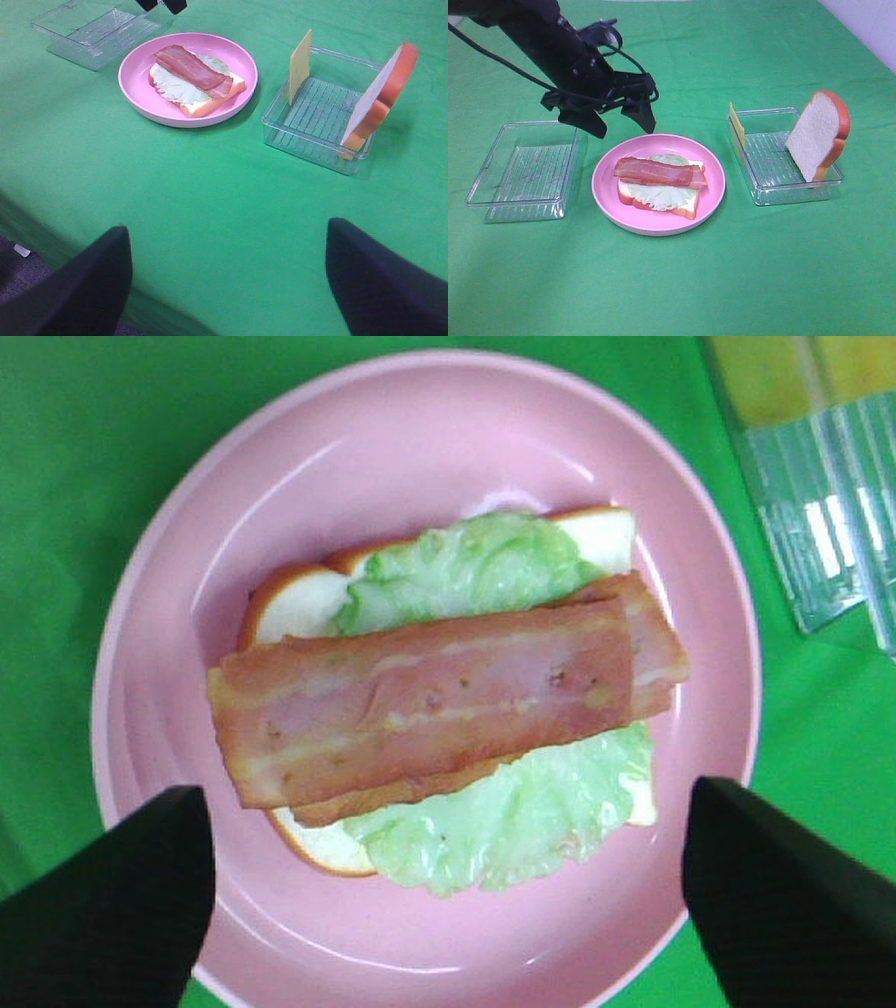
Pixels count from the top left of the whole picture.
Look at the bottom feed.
Query: Pick the farther one: the surface at 281,414 or the surface at 637,718.
Result: The surface at 637,718, I'd say.
Query: Depth of the lettuce leaf near 481,573 from the viewer (m)? Roughly is fine.
Result: 0.22 metres.
Query: Please tell me the depth of the surface at 669,575 as seen from the camera. In m, please. Roughly is fine.
Result: Depth: 0.26 metres.
Query: Looking at this photo, what's the depth of the surface at 619,634 (m)? Roughly is fine.
Result: Maybe 0.24 metres.
